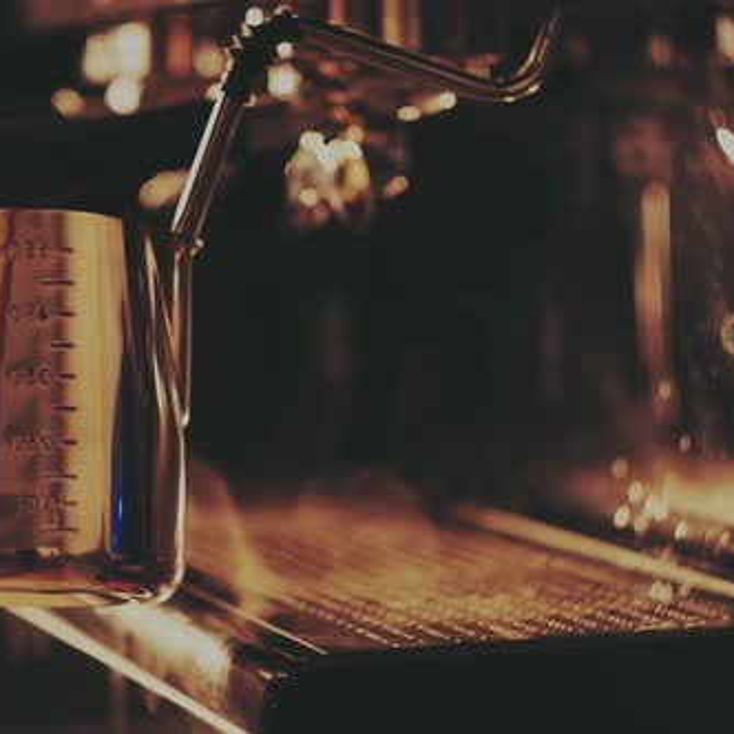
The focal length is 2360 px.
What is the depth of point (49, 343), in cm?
64.2
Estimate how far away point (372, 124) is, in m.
0.890
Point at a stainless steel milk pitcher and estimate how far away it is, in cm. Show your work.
Position in the image: (36, 410)
Opposite edges: (36, 211), (36, 600)
Span in pixels = 600 − 211 = 389 px
Actual span ≈ 10.7 cm
Distance from the camera = focal length × actual span ÷ span in pixels = 2360 × 10.7 ÷ 389 = 64.9 cm
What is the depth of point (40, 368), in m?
0.641
